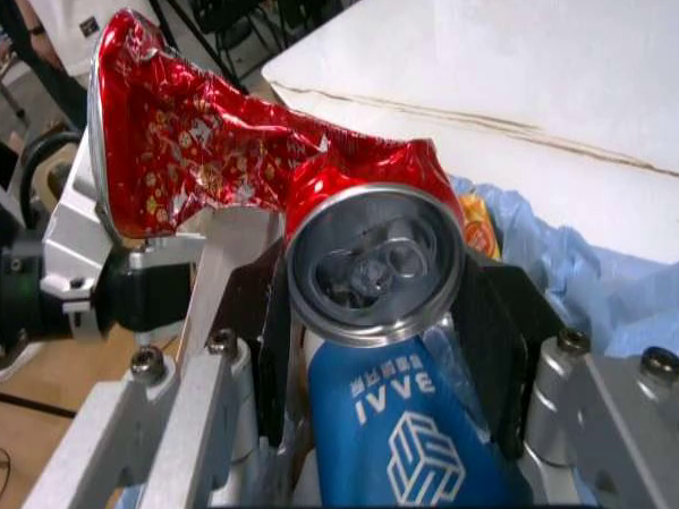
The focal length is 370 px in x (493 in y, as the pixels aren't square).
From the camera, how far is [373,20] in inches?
28.36

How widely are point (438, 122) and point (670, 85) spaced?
8.92 inches

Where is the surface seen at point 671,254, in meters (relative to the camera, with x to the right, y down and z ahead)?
(0.249, 0.000, 0.276)

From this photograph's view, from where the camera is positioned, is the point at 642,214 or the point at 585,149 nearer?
the point at 642,214

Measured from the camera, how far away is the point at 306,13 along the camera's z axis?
208.3 cm

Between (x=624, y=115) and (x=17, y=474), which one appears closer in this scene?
(x=624, y=115)

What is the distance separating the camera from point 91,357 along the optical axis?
163.6 cm

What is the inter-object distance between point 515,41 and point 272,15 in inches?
90.19

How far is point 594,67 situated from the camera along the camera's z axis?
1.393 ft

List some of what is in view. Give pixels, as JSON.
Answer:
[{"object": "crushed red-silver can", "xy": [231, 167]}, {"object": "blue paper cup", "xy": [395, 449]}]

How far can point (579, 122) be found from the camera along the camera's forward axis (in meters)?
0.38

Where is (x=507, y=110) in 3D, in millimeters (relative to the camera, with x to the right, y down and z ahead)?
(197, -126, 432)

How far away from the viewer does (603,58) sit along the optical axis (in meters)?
0.43

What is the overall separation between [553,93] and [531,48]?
0.09m

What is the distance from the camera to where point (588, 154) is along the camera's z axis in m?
0.36

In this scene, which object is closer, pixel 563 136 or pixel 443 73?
pixel 563 136

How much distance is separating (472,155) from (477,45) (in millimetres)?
198

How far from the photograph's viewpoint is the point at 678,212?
0.963 feet
